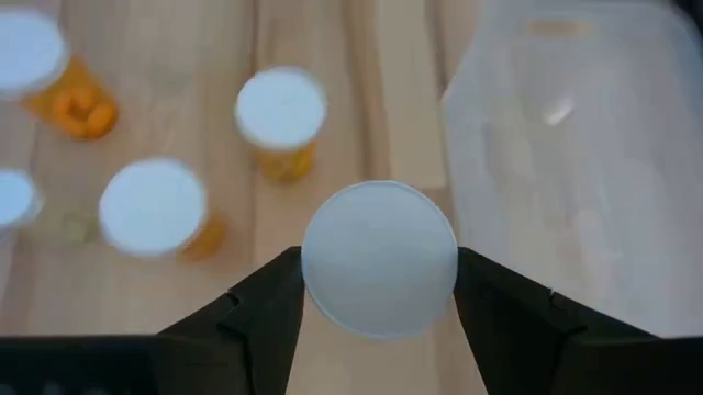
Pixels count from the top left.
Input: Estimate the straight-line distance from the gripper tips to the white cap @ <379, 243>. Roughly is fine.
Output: 1 centimeter
